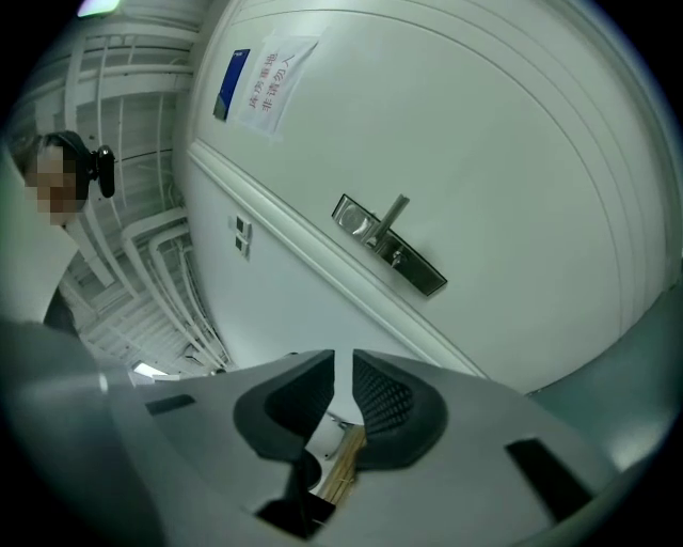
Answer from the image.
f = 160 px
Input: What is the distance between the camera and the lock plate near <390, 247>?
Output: 36.9cm
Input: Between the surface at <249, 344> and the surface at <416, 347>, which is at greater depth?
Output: the surface at <249, 344>
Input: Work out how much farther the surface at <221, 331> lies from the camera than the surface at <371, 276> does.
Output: 154.7cm
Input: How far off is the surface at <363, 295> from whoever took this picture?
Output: 47.1cm
